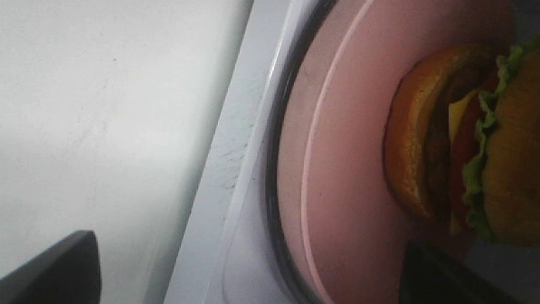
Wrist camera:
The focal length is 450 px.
Query: camera frame is x forward, y left, z up. where is the burger, in centimetres?
Result: (21.2, -9.8, 0.7)
